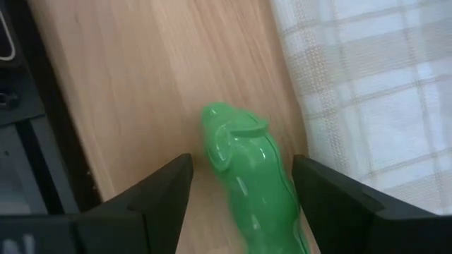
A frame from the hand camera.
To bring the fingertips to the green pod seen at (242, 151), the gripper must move 3 mm left, 12 mm up and 10 mm back.
